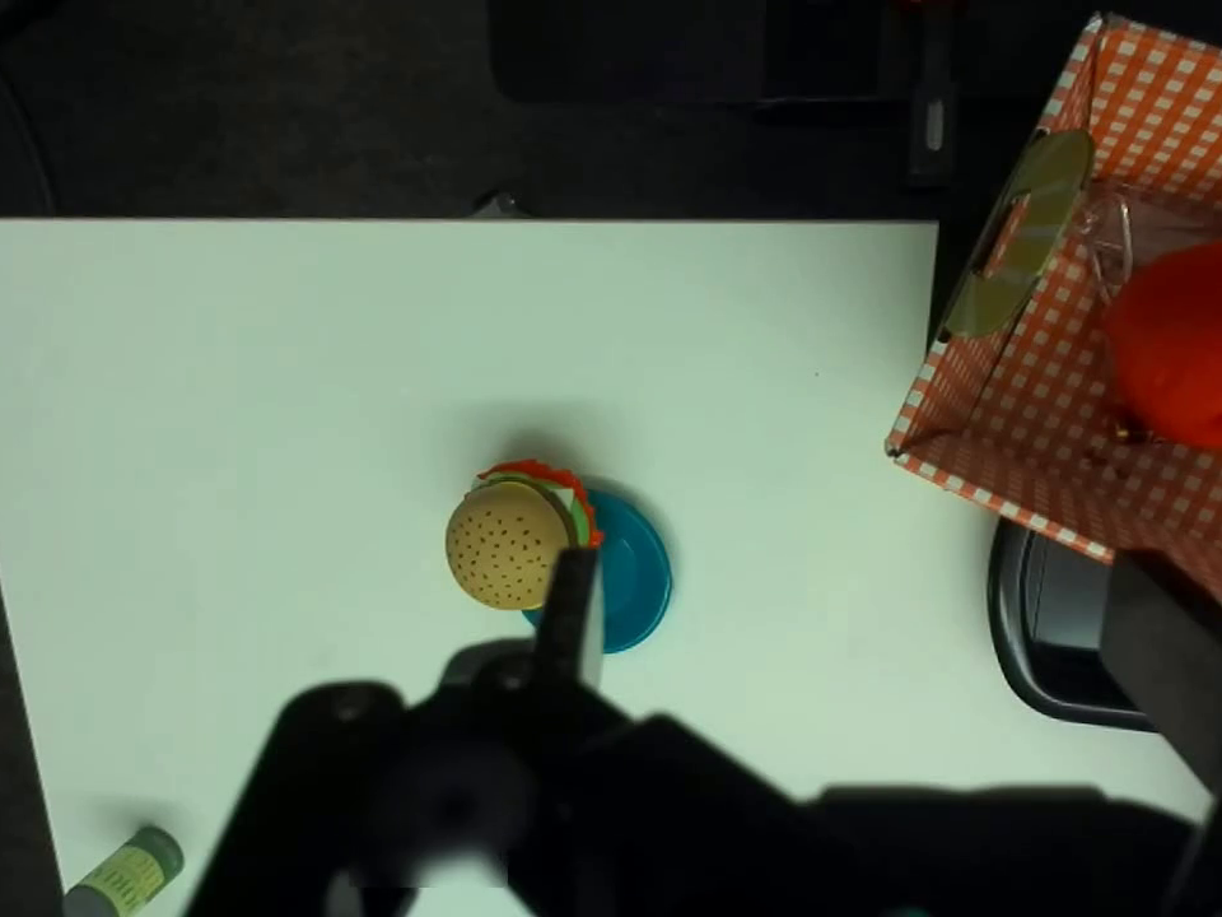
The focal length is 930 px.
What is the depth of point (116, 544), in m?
0.622
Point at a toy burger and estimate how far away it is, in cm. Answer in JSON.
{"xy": [505, 544], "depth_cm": 47.2}
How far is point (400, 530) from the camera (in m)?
0.564
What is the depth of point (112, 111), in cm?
149.1
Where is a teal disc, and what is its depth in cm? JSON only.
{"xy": [637, 581], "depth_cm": 52.8}
